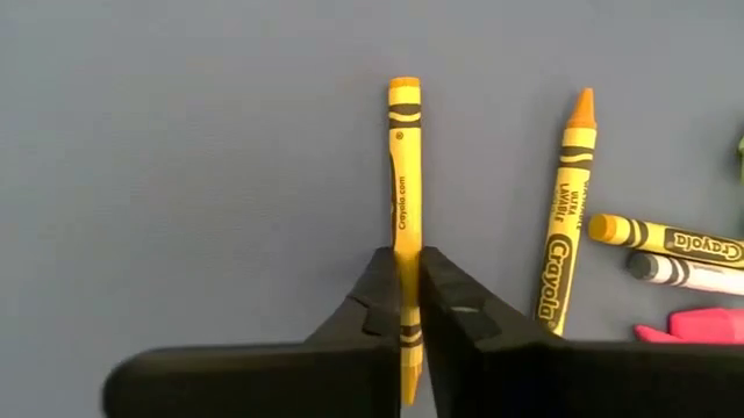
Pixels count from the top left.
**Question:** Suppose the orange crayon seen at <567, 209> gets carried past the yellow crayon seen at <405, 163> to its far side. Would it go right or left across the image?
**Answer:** Left

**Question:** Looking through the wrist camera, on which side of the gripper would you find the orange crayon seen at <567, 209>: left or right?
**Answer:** Right

